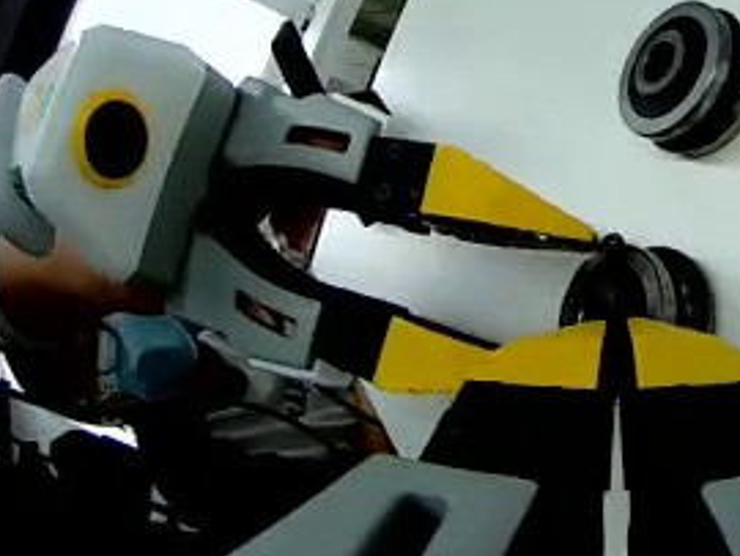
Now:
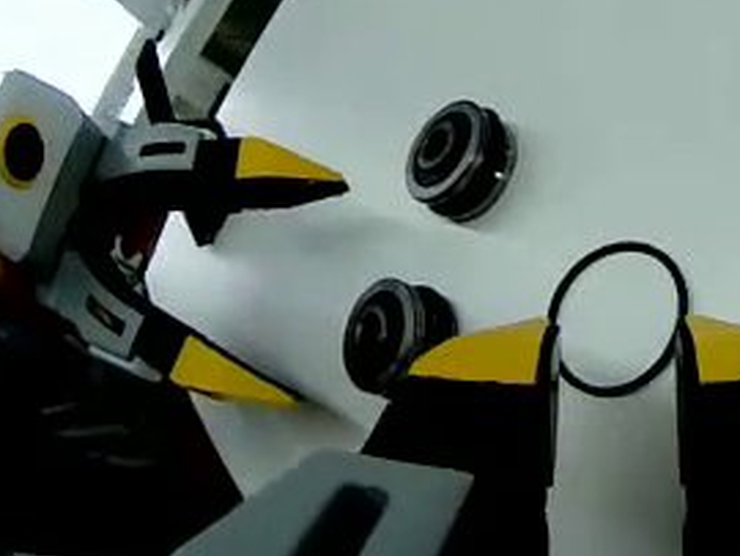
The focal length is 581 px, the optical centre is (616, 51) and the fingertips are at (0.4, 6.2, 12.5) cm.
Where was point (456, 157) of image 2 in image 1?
[690, 75]
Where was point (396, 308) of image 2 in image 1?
[627, 276]
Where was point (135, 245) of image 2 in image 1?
[290, 237]
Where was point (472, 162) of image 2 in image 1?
[715, 79]
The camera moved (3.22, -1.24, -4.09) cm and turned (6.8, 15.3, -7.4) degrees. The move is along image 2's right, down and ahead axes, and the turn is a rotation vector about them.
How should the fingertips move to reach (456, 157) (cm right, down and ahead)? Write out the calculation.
Match in image 1: (690, 75)
Lens distortion: too large to triangulate
Depth by eye ≈ 19.3 cm
Right of the camera ≈ -5.5 cm
Down from the camera ≈ 3.7 cm
Offset = (right, down, depth) - fingertips = (-5.5, 3.7, 19.3) - (0.4, 6.2, 12.5) = (-5.9, -2.5, 6.8) cm
Between the fingers? no
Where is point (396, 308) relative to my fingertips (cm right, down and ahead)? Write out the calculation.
Match in image 1: (627, 276)
Lens distortion: too large to triangulate
Depth by eye ≈ 16.3 cm
Right of the camera ≈ -7.0 cm
Down from the camera ≈ 8.2 cm
Offset = (right, down, depth) - fingertips = (-7.0, 8.2, 16.3) - (0.4, 6.2, 12.5) = (-7.4, 2.0, 3.8) cm
Between the fingers? no
